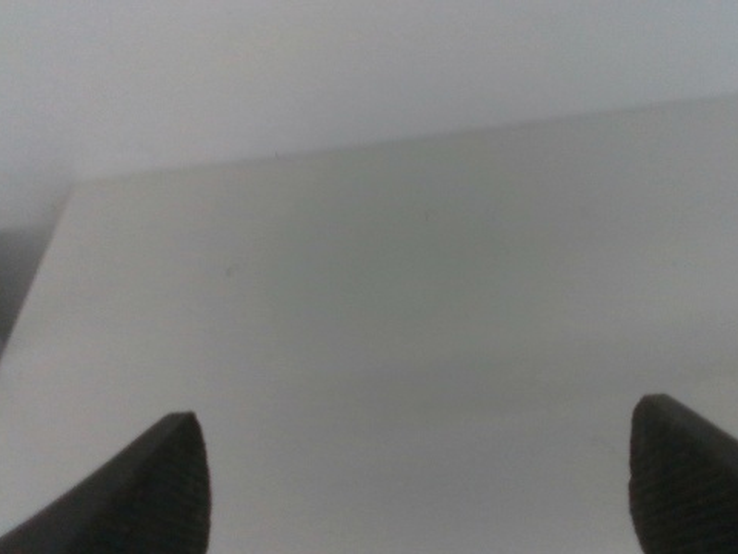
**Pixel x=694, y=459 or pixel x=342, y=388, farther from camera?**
Pixel x=342, y=388

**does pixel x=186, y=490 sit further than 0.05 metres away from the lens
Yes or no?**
Yes

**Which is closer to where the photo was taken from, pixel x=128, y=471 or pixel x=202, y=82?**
Pixel x=128, y=471

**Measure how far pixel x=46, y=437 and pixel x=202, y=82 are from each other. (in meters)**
0.309 metres

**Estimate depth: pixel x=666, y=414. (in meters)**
0.102 metres

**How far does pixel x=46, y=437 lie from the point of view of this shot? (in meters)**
0.397 metres

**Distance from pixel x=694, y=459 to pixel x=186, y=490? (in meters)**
0.074 metres

